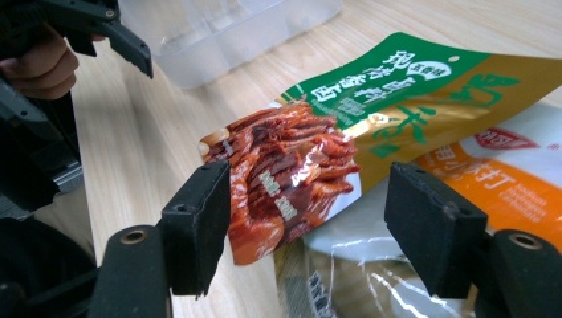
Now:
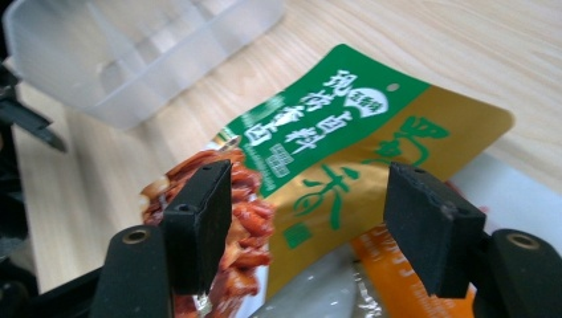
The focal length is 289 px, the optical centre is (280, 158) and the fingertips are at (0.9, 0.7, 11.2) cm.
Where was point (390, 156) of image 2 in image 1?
[461, 101]
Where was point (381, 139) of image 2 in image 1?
[450, 91]
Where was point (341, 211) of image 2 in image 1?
[423, 135]
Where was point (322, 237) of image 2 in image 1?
[410, 151]
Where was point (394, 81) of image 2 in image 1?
[454, 54]
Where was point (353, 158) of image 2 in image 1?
[426, 102]
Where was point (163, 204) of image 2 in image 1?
[228, 148]
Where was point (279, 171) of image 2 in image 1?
[354, 112]
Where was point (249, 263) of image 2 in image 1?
[335, 175]
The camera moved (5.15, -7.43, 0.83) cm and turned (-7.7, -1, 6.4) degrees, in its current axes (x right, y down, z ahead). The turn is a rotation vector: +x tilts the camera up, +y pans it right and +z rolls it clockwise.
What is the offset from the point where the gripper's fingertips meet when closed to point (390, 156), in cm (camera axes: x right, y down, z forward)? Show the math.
Match in image 1: (461, 101)
Lens distortion: small
Without the rotation = (461, 101) rotated by (7.7, 1, -6.4) degrees = (466, 37)
Disparity in y = 37 - 156 = -119 px
Pixels from centre = 37 - 158 = -121 px
Depth = (focal length * move down - pixels from centre * move ahead) / disparity = (289 * (-7.43) - (-121) * 0.83) / (-119) = (-2147.27 - (-100.43)) / (-119) = -2046.84 / (-119) = 17.2 cm
Right of the camera = (x - centre x) * depth / focal length = (390 - 280) * 17.2 / 289 = 6.5 cm
Down from the camera = (y - centre y) * depth / focal length = (156 - 158) * 17.2 / 289 = -0.1 cm
From the fingertips = (right, down, depth) - fingertips = (6.5, -0.1, 17.2) - (0.9, 0.7, 11.2) = (5.6, -0.8, 6.0) cm
If I closed now, would that point be between the fingertips? no
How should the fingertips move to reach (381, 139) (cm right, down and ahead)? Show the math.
Match in image 1: (450, 91)
Lens distortion: small
Without the rotation = (450, 91) rotated by (7.7, 1, -6.4) degrees = (454, 27)
Disparity in y = 27 - 139 = -112 px
Pixels from centre = 27 - 158 = -131 px
Depth = (focal length * move down - pixels from centre * move ahead) / disparity = (289 * (-7.43) - (-131) * 0.83) / (-112) = (-2147.27 - (-108.73)) / (-112) = -2038.54 / (-112) = 18.2 cm
Right of the camera = (x - centre x) * depth / focal length = (381 - 280) * 18.2 / 289 = 6.4 cm
Down from the camera = (y - centre y) * depth / focal length = (139 - 158) * 18.2 / 289 = -1.2 cm
From the fingertips = (right, down, depth) - fingertips = (6.4, -1.2, 18.2) - (0.9, 0.7, 11.2) = (5.5, -1.9, 7.0) cm
If I closed now, would that point be between the fingertips? no
